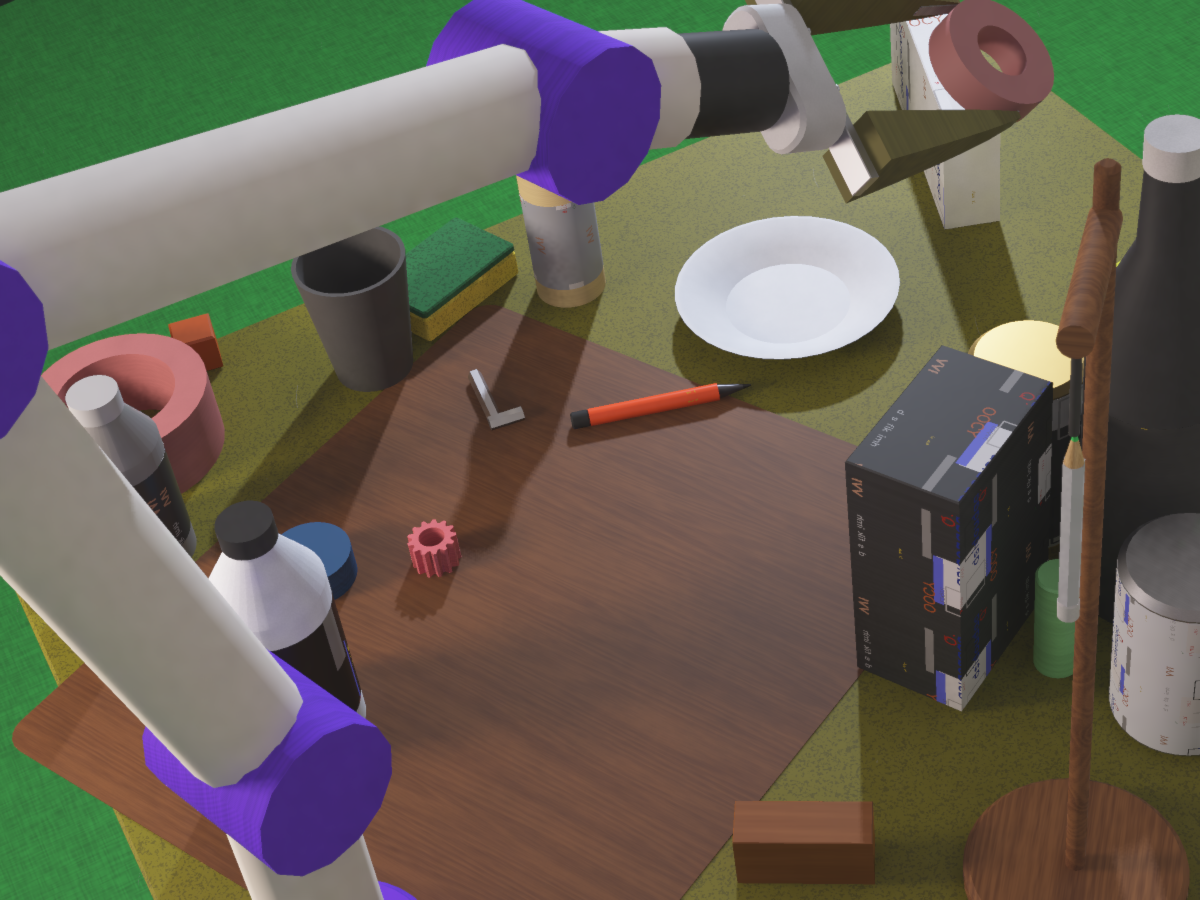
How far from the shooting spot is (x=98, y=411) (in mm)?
1226

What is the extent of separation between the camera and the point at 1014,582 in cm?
115.8

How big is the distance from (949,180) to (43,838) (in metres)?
1.409

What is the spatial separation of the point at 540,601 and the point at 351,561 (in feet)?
0.379

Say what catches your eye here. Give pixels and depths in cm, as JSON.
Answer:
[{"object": "block", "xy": [199, 339], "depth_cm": 142.2}, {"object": "pencil", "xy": [1071, 533], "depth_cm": 78.5}]

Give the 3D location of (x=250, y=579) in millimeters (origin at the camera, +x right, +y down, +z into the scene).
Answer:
(-177, 66, 1105)

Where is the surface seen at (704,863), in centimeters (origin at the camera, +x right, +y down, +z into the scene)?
(5.3, 21.0, 110.5)

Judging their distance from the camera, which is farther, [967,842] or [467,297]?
[467,297]

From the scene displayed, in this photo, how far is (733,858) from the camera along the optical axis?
43.55 inches

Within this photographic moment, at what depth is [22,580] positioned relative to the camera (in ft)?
2.559

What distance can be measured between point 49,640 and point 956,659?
528 millimetres

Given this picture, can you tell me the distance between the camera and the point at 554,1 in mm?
3516

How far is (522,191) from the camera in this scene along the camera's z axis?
1392mm

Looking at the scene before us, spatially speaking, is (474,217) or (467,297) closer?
(467,297)

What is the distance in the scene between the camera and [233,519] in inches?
43.44

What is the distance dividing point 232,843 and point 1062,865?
0.401 meters

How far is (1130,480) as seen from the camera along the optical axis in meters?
1.110

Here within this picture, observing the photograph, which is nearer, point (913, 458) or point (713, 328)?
point (913, 458)
